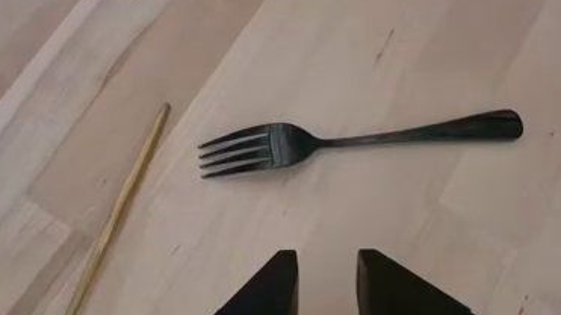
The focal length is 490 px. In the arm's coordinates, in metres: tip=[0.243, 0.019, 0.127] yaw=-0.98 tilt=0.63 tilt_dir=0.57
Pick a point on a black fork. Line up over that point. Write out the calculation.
Black fork: pixel (359, 141)
Spot straight below the gripper: (297, 301)
Error right in the image ≈ 0.034 m
Error up in the image ≈ 0.083 m
Image right, in the arm's axes = (cos(yaw), sin(yaw)) = (cos(-0.98), sin(-0.98)) = (0.557, -0.830)
Image up, in the arm's axes = (-sin(yaw), cos(yaw)) = (0.830, 0.557)
Move = error right * image right + error up * image up = 0.034 * (0.557, -0.830) + 0.083 * (0.830, 0.557) = (0.088, 0.018) m
New position = tip + move = (0.243, 0.019) + (0.088, 0.018) = (0.331, 0.037) m
Length of the move = sqrt(0.088^2 + 0.018^2) = 0.090 m
Lined up before the move (within 0.02 m)? 0.090 >= 0.02, so no
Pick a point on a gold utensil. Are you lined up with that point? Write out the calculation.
Gold utensil: pixel (114, 223)
Spot straight below the gripper: (297, 301)
Error right in the image ≈ -0.095 m
Error up in the image ≈ 0.040 m
Image right, in the arm's axes = (cos(yaw), sin(yaw)) = (cos(-0.98), sin(-0.98)) = (0.557, -0.830)
Image up, in the arm's axes = (-sin(yaw), cos(yaw)) = (0.830, 0.557)
Move = error right * image right + error up * image up = -0.095 * (0.557, -0.830) + 0.040 * (0.830, 0.557) = (-0.020, 0.101) m
New position = tip + move = (0.243, 0.019) + (-0.020, 0.101) = (0.223, 0.120) m
Length of the move = sqrt((-0.020)^2 + 0.101^2) = 0.103 m
Lined up (within 0.02 m)? 0.103 >= 0.02, so no
